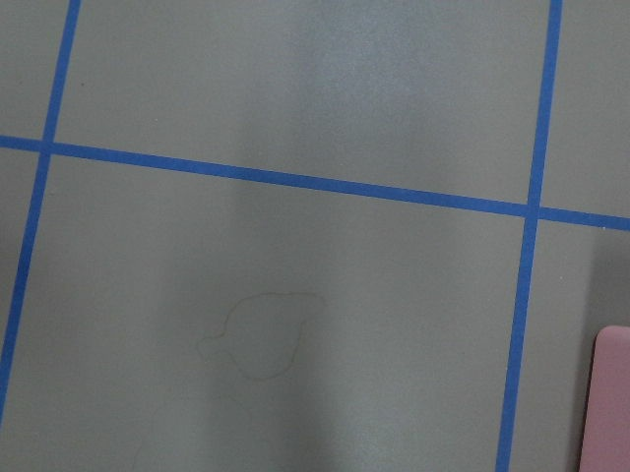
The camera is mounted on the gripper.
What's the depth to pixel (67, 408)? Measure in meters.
0.365 meters.

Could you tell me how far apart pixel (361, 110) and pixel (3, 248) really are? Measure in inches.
12.5 inches.

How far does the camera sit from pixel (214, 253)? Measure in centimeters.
36.9 centimeters.

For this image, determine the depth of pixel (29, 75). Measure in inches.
15.1 inches.

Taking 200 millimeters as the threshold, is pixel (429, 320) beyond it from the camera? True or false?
True.

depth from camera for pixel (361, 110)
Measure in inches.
14.6 inches.

